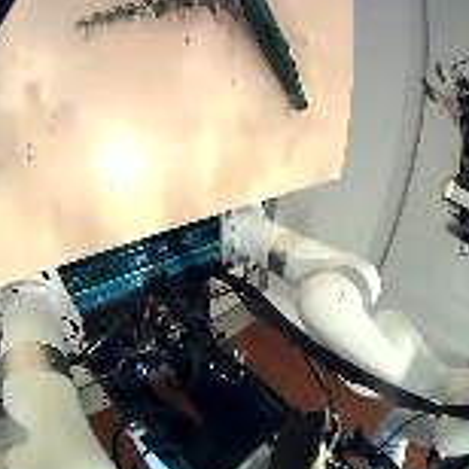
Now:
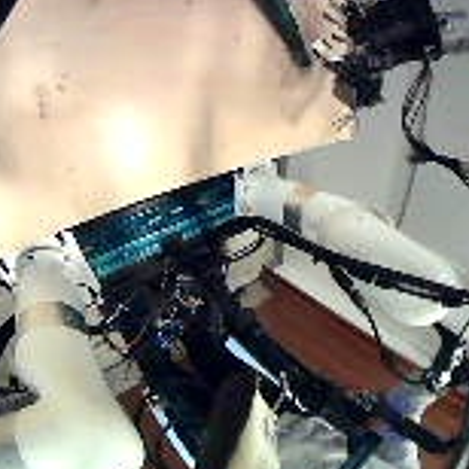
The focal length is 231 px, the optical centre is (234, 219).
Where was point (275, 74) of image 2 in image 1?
[271, 119]
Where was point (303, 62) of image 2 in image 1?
[299, 105]
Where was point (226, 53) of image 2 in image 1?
[223, 97]
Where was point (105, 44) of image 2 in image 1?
[99, 82]
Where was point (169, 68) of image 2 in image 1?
[163, 112]
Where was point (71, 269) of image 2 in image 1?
[54, 303]
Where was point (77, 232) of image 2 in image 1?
[62, 269]
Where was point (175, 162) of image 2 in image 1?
[163, 208]
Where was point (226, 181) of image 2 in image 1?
[214, 221]
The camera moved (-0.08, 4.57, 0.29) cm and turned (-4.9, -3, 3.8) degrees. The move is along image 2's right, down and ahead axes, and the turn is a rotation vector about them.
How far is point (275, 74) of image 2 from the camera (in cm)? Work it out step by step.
In image 1: (271, 119)
Lens distortion: too large to triangulate
Estimated depth ≈ 39.9 cm
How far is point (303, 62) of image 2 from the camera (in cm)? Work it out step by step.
In image 1: (299, 105)
Lens distortion: too large to triangulate
Estimated depth ≈ 42.6 cm
